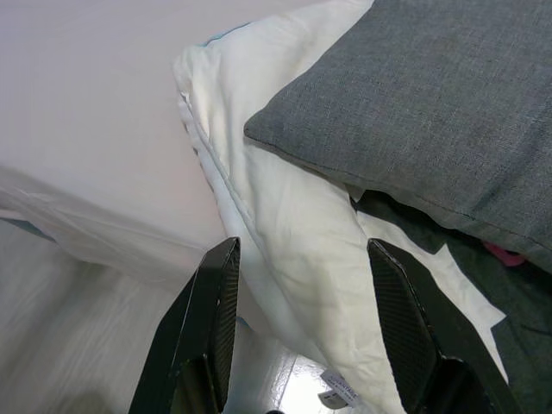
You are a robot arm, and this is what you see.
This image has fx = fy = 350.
Check whether the distance from the camera to the cartoon-print duvet at column 293, row 250 exceeds 18 centimetres. Write 1 for yes and 0 for no. 1
Measure the straight-line distance from the spot at column 500, row 47 to the cartoon-print duvet at column 293, row 250. [cm] Round it. Spell it out. Nineteen centimetres
Quick one: the spot at column 5, row 174 or the spot at column 86, row 343, which is farther out from the camera? The spot at column 86, row 343
Which has the lower depth value, the spot at column 115, row 116 or the spot at column 500, row 47? The spot at column 500, row 47
Compare the depth of the spot at column 59, row 140 and the spot at column 489, row 90; which is closer to the camera? The spot at column 489, row 90
Could you tell me how far apart the spot at column 115, row 116 and the spot at column 86, row 343 really are in cm? Round it. Spell it out. Sixty centimetres
Find the real distance, not the image one, between the spot at column 5, row 174 and the spot at column 59, row 140. [cm] Round it. Spell it out. Eight centimetres
